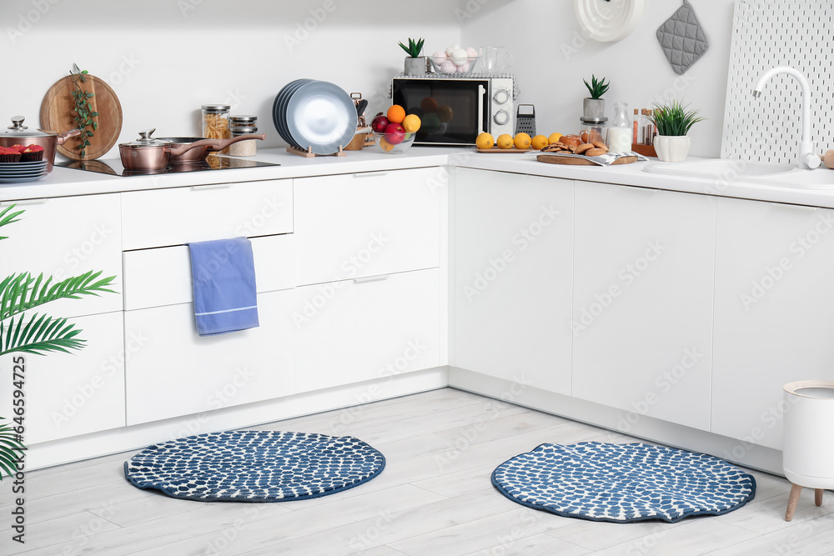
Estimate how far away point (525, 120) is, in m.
4.088
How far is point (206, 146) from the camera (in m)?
3.426
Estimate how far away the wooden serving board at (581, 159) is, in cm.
337.1
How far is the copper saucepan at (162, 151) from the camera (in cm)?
315.0
